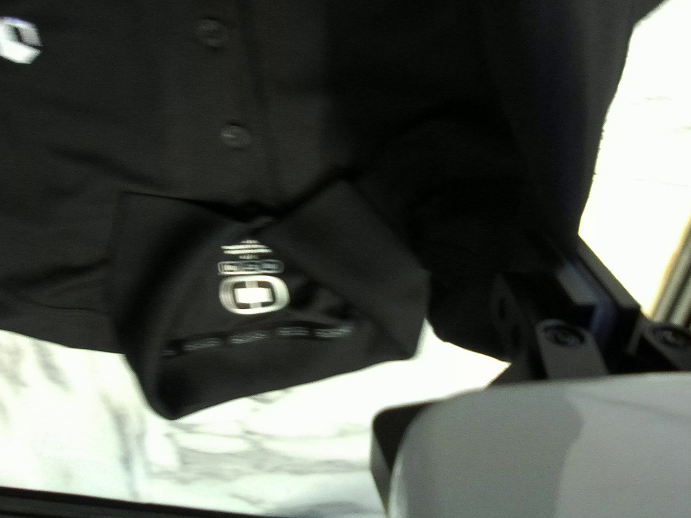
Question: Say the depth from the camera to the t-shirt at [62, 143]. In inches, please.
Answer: 10.7

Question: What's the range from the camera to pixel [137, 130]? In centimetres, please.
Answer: 26.7

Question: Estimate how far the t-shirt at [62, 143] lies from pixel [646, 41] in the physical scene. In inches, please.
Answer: 11.7

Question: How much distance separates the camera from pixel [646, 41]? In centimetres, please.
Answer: 25.3

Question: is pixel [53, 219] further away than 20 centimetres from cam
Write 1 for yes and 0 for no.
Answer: 1

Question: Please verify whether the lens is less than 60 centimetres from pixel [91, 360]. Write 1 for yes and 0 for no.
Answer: 1

